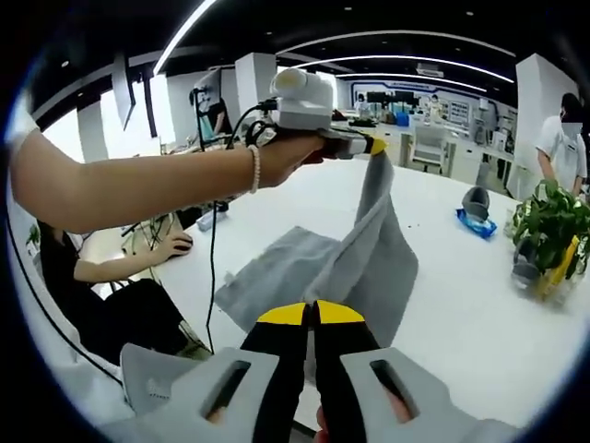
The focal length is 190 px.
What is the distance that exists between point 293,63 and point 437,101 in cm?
446.1

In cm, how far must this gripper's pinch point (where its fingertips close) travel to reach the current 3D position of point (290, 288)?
30.5

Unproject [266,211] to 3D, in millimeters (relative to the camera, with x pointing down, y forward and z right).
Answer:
(-14, 709, -142)

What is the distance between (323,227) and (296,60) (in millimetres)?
6117

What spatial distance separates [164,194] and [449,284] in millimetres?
553

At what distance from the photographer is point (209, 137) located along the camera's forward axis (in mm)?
1678

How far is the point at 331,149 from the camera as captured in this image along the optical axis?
10.25 inches

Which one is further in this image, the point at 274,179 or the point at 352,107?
the point at 352,107

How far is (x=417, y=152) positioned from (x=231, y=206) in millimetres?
2551

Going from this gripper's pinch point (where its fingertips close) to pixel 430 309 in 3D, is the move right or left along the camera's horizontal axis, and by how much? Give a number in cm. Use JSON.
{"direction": "right", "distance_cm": 25.2}

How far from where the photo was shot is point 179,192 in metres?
0.162

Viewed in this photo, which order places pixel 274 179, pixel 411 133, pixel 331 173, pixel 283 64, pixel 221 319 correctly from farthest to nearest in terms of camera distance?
1. pixel 283 64
2. pixel 411 133
3. pixel 331 173
4. pixel 221 319
5. pixel 274 179

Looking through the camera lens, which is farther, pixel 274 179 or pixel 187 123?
pixel 187 123

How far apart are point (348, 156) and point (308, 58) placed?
6.247 metres

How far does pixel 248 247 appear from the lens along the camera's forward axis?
54.2cm

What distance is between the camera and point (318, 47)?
12.233ft

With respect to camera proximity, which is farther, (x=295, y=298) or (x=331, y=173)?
(x=331, y=173)

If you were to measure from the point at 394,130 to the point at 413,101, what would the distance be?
3451 mm

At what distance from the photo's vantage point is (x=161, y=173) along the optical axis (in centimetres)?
14.7

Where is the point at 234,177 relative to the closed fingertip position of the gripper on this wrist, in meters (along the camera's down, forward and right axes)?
(-0.095, 0.064, -0.085)

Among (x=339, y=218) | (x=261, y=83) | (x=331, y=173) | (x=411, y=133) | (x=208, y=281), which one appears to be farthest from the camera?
(x=261, y=83)

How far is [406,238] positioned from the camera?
0.516 meters

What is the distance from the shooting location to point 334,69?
560.4 cm

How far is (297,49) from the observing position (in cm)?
382.7

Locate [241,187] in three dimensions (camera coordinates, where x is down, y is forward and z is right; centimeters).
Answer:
(-3.0, 20.4, -7.0)

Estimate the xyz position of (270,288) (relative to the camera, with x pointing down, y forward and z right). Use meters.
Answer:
(0.164, 0.414, -0.078)

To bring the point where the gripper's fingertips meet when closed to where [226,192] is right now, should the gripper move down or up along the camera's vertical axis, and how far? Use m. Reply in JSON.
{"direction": "up", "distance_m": 0.080}
